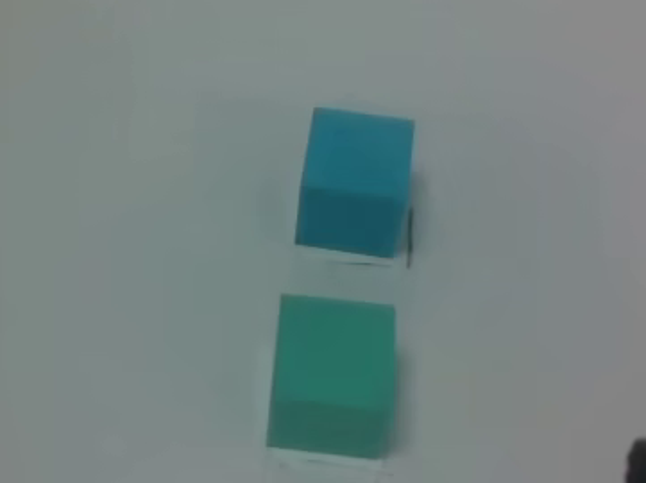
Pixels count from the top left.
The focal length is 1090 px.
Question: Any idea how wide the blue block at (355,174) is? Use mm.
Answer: 40 mm wide.

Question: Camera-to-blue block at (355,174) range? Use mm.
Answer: 413 mm.

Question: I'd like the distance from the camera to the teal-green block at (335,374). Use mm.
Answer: 361 mm from the camera.

